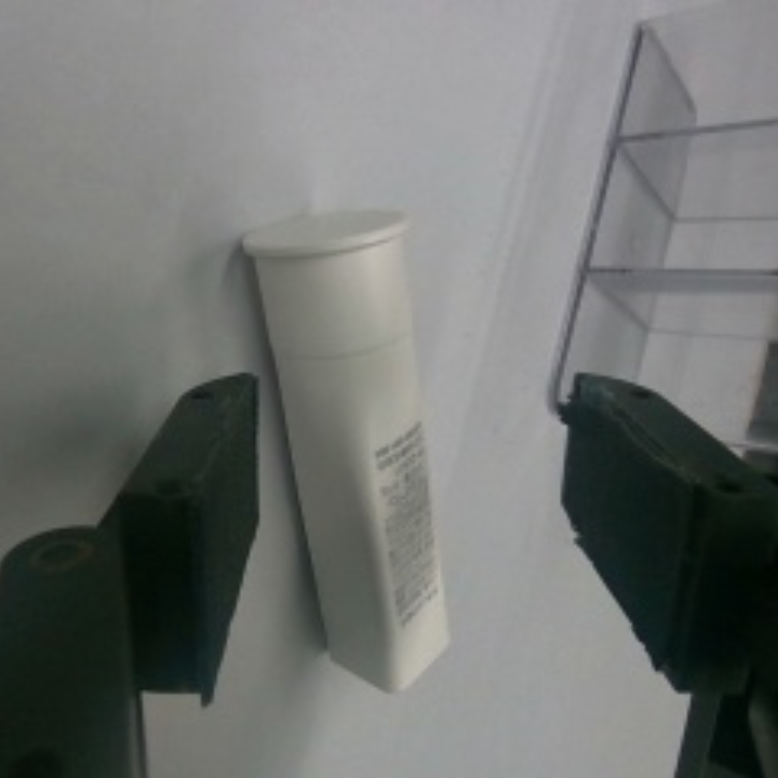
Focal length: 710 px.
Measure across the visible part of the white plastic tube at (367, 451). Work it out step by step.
Real size ~ 2.4 cm
Opposite edges: (294, 460), (426, 445)
Size in pixels = sqrt((426 - 294)**2 + (460 - 445)**2) = 133 px
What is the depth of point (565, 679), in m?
0.239
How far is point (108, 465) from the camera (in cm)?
10.8
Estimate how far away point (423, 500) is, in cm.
13.0
